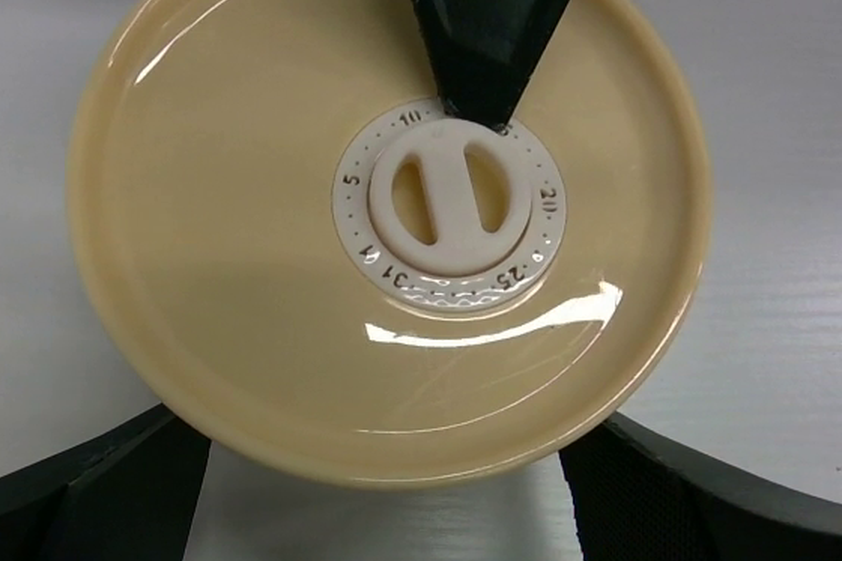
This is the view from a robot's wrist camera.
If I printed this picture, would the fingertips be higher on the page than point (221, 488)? Yes.
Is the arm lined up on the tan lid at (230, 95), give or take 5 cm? No.
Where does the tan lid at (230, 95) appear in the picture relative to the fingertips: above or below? Above.
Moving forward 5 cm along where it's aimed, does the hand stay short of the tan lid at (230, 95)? No.
